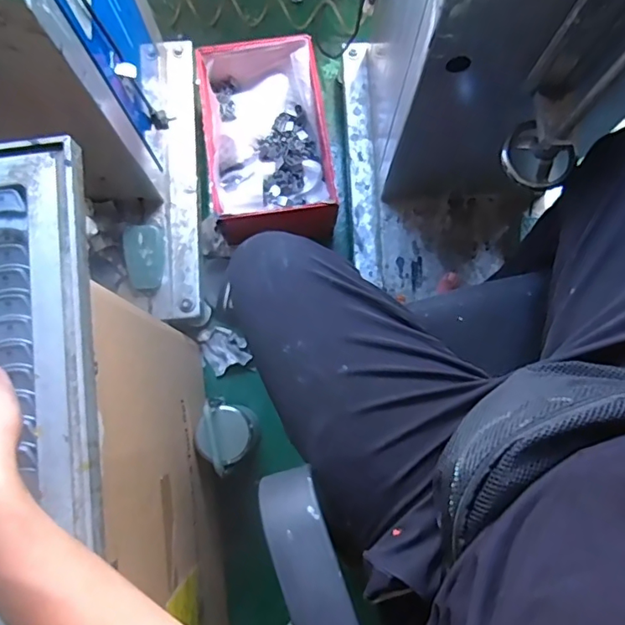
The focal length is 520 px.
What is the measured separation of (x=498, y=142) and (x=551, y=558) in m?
0.837

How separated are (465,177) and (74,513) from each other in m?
0.881

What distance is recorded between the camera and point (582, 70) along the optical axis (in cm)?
58.4

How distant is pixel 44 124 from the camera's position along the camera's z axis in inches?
28.31

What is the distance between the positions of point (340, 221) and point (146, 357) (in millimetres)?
618

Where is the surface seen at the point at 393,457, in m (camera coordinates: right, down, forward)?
(0.075, 0.134, 0.480)

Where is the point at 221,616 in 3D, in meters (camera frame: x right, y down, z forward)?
(-0.169, 0.566, 0.965)

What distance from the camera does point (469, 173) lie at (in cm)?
100.1

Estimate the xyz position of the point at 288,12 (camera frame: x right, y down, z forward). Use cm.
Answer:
(-5.6, -69.9, 120.5)

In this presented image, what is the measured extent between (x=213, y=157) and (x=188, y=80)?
0.192m

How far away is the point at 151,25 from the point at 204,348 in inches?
26.00

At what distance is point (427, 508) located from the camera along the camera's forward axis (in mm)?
472

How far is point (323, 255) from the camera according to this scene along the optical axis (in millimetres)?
586

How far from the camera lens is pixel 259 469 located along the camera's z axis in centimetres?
109.5

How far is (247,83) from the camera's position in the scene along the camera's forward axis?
1.128 meters

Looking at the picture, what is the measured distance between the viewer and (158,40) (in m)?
1.062

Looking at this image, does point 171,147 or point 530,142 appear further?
point 171,147

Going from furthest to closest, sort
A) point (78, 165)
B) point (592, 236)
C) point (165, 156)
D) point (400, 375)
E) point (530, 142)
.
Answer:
point (165, 156)
point (530, 142)
point (592, 236)
point (400, 375)
point (78, 165)

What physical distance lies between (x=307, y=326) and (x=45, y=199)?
0.258 m

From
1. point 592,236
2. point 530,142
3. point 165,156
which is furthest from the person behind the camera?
point 165,156

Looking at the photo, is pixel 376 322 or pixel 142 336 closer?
pixel 376 322

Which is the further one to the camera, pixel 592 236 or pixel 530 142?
pixel 530 142

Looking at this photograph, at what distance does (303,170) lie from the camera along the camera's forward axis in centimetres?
110.1
